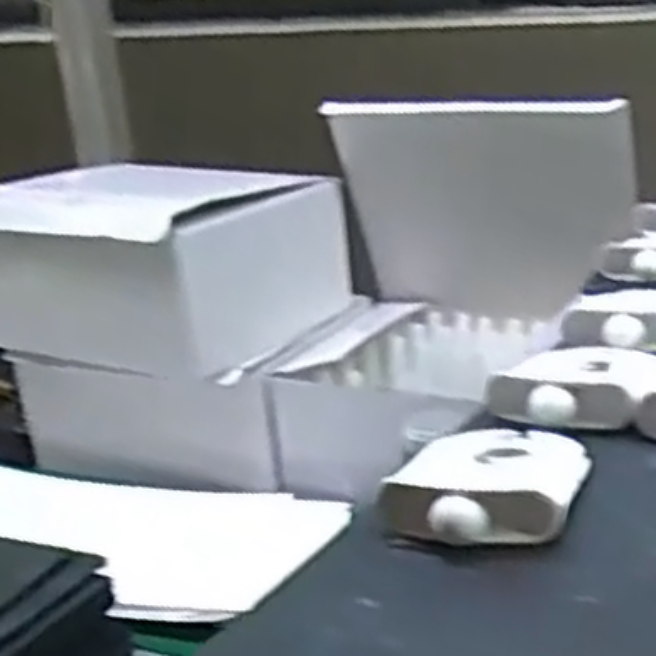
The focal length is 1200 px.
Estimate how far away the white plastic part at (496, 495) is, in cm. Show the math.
Endpoints: (382, 481), (586, 481)
True size ≈ 6.6 cm
Apparent size = 586 - 382 = 204 px
Distance from the camera = focal length × true size / apparent size = 1200 × 6.6 / 204 = 38.8 cm
